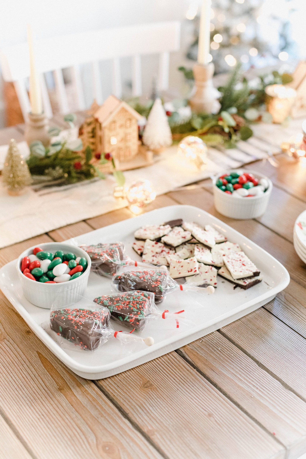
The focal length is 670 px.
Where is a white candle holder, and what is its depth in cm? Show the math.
Position in the image: (204, 89)
Opposite edges: (204, 64), (204, 112)
Span in the image = 112 − 64 = 48 px
Physical span ≈ 10.5 cm
Distance from the camera = focal length × physical span / span in the image = 670 × 10.5 / 48 = 146.6 cm
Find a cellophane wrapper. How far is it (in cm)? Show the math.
Position in the image: (144, 279)
Opposite edges: (115, 274), (178, 285)
Span in the image = √((178 − 115)² + (285 − 274)²) = 64 px
Physical span ≈ 9.1 cm
Distance from the camera = focal length × physical span / span in the image = 670 × 9.1 / 64 = 95.3 cm
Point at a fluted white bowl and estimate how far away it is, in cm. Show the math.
Position in the image: (53, 290)
Opposite edges: (24, 295), (90, 260)
Span in the image = √((90 − 24)² + (295 − 260)²) = 75 px
Physical span ≈ 10.4 cm
Distance from the camera = focal length × physical span / span in the image = 670 × 10.4 / 75 = 92.9 cm
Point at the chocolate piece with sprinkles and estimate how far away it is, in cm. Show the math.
Position in the image: (128, 307)
Opposite edges: (94, 301), (151, 310)
Span in the image = √((151 − 94)² + (310 − 301)²) = 58 px
Physical span ≈ 7.8 cm
Distance from the camera = focal length × physical span / span in the image = 670 × 7.8 / 58 = 90.1 cm
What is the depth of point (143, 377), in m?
0.87
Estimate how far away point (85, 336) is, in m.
0.87
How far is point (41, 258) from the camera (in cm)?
95.1
